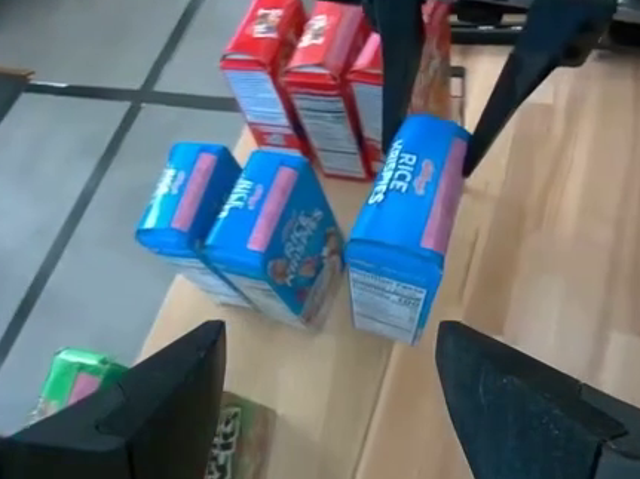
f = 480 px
**Question:** Across the image, toward the blue cereal box at (x=395, y=254), which way does the red box at (x=259, y=49) need to go? Left or right?
[1] left [2] right
**Answer:** 2

**Question:** Along the camera's depth axis, is the red box at (x=259, y=49) closer or farther than the blue cereal box at (x=395, y=254)?
[1] farther [2] closer
**Answer:** 1

**Question:** The red box at (x=259, y=49) doesn't move. Which direction in the frame, up or down, does the blue cereal box at (x=395, y=254) have to travel to reach it?
[1] up [2] down
**Answer:** 1

